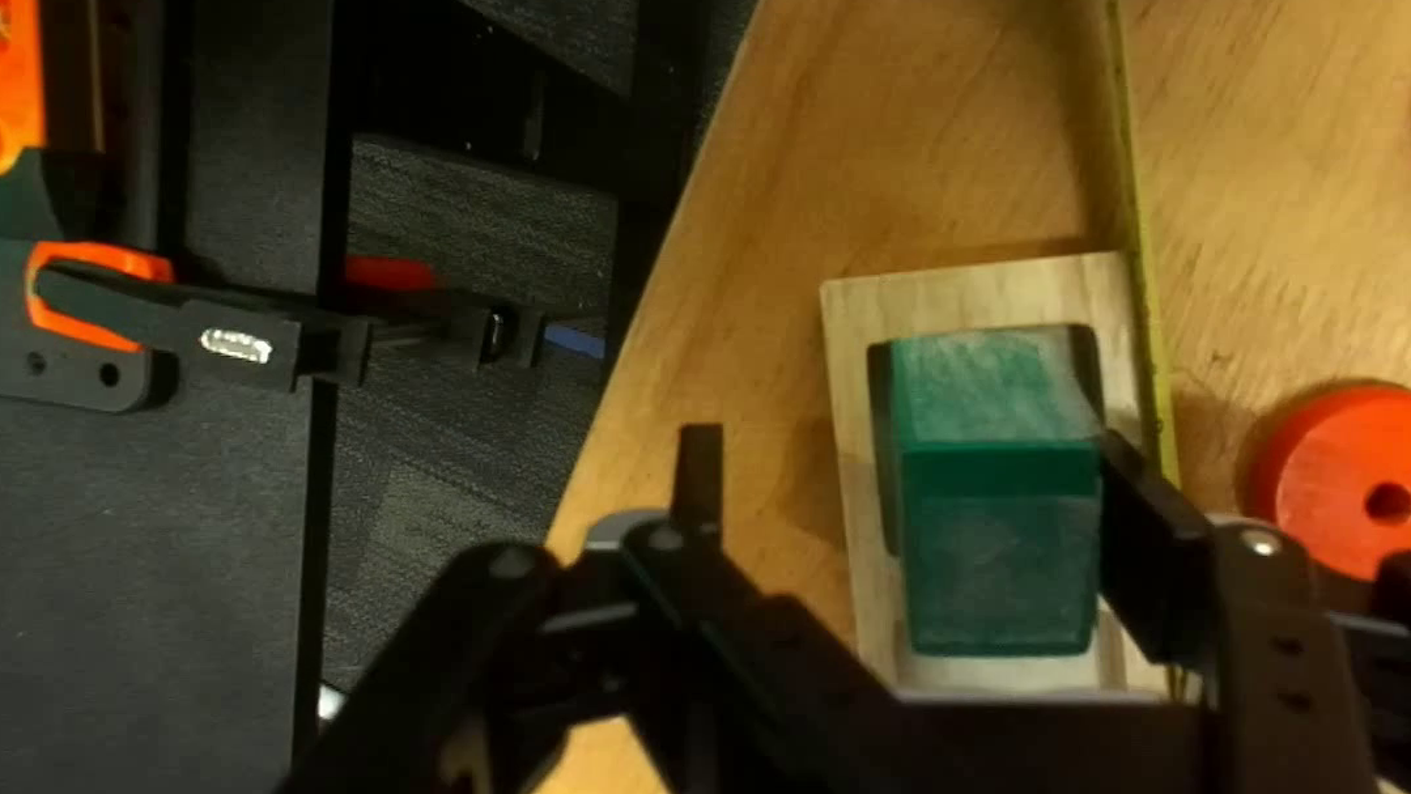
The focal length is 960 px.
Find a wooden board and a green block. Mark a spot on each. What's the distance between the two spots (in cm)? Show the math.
Wooden board: at (1063, 291), depth: about 17.4 cm
Green block: at (987, 424), depth: about 14.4 cm
Offset across the image: about 3.1 cm
Depth offset = 17.4 - 14.4 = 3.0 cm
Straight-line distance = sqrt(offset across the image^2 + depth offset^2) = sqrt(3.1^2 + 3.0^2) = 4.3 cm
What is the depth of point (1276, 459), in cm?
16.7
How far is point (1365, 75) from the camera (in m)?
0.166
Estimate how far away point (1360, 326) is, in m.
0.170
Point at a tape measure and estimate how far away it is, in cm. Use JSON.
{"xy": [1156, 362], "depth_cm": 17.3}
